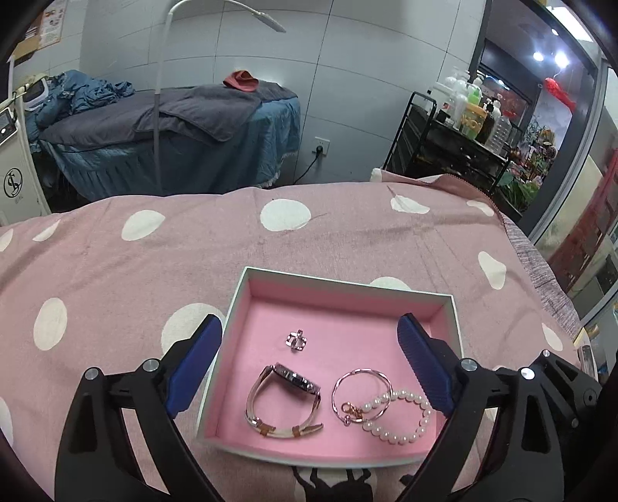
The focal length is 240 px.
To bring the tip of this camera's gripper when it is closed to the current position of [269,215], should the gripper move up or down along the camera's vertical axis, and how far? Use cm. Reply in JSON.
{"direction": "up", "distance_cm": 8.0}

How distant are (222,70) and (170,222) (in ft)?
4.14

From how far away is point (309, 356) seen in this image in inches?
7.88

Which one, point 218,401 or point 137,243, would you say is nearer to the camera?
point 218,401

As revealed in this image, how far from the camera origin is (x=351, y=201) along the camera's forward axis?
0.36 meters

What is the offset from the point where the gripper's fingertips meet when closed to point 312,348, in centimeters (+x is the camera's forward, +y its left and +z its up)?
(7.5, -0.4, -5.7)

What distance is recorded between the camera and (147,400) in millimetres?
50

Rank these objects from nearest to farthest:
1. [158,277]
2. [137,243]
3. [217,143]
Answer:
[158,277], [137,243], [217,143]

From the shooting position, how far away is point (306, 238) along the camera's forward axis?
0.946 feet

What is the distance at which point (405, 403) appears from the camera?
0.17 m

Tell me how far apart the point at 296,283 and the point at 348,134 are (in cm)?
117.8

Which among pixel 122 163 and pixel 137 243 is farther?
pixel 122 163

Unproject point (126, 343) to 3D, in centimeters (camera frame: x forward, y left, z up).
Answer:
(16.4, 17.3, -9.0)

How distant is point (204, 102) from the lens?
57.6cm

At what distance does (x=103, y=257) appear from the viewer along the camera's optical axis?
21.6 cm

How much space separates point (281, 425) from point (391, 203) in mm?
341

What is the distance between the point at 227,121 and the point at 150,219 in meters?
0.45

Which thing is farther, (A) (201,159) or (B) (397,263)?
(A) (201,159)

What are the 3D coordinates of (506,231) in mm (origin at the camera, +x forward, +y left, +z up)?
(376, -422, 37)

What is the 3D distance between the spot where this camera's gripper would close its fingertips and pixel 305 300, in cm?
9.7

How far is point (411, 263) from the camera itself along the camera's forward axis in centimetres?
28.5

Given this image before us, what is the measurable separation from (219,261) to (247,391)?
0.469 ft

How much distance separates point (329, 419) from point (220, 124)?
2.304ft

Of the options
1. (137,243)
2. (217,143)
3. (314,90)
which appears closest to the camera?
(137,243)

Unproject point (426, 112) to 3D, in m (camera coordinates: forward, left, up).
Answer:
(0.715, -0.454, 0.525)

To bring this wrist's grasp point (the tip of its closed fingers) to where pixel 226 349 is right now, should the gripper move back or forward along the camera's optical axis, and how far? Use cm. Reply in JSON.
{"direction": "forward", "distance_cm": 3.4}

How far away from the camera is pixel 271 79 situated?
1021mm
